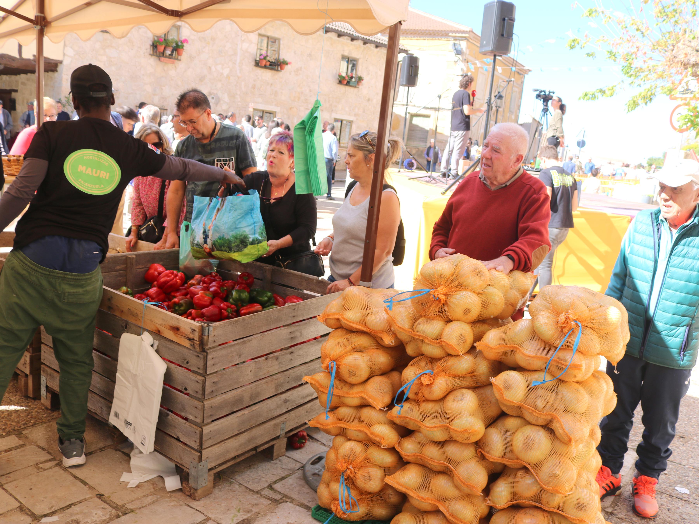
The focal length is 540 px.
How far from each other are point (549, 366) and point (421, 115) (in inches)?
1184

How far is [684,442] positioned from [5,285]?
418 centimetres

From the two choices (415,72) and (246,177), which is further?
(415,72)

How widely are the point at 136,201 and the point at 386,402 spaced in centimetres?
305

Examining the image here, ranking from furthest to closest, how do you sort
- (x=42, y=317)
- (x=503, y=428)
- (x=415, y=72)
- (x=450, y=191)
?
(x=415, y=72), (x=450, y=191), (x=42, y=317), (x=503, y=428)

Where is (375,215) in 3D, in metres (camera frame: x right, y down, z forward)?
(0.14, -0.25, 2.91)

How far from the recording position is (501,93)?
31.6ft

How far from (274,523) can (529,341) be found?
4.61 ft

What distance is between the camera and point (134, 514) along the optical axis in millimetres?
2423

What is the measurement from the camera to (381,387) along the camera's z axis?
2366 mm

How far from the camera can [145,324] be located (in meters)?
2.71

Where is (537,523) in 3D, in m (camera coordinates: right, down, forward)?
(0.71, 0.98, 2.04)

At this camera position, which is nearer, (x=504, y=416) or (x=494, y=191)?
(x=504, y=416)

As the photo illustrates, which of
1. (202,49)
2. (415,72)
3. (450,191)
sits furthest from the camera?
(202,49)

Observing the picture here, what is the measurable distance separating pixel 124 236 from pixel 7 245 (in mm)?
1266

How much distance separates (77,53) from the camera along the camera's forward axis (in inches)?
607

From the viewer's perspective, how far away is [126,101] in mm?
16913

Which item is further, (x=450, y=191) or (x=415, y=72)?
(x=415, y=72)

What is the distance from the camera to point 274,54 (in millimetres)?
21610

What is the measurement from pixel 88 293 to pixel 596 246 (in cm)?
650

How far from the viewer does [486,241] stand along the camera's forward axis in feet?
9.22

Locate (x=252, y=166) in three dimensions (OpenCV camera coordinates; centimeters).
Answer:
(-68, -67, 386)

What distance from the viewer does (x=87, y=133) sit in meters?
2.47
